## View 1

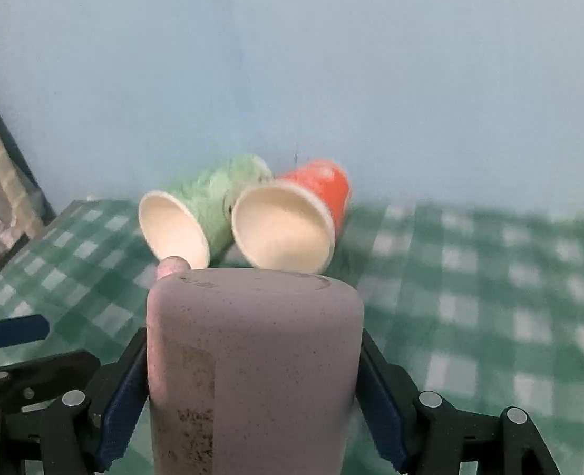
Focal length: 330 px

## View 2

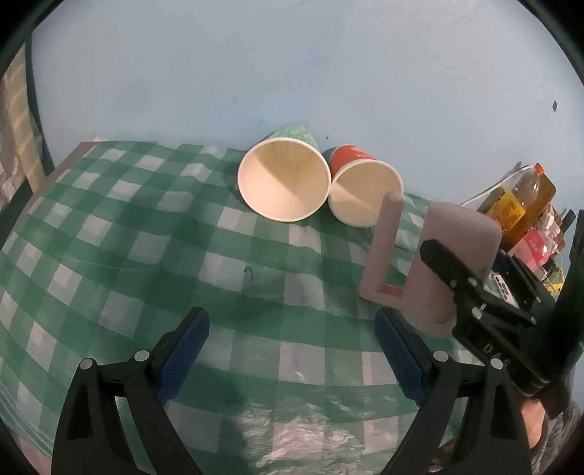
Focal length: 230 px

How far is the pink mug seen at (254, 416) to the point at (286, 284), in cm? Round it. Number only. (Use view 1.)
4
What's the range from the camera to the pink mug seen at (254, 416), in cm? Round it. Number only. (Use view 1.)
7
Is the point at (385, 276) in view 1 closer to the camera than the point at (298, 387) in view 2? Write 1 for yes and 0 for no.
0
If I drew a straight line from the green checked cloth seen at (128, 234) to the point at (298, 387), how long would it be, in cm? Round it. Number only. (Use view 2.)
19
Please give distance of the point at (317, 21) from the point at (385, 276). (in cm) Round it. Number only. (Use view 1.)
24
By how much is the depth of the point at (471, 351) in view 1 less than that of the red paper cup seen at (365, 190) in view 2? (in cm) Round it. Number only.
9
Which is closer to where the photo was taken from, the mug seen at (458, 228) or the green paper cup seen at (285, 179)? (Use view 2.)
mug
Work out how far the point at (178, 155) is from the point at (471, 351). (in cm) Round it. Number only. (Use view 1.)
38
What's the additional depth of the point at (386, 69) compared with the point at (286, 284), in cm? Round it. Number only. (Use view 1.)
17
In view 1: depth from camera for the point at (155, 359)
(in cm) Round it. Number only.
8
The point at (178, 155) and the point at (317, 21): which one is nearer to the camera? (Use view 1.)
point at (317, 21)
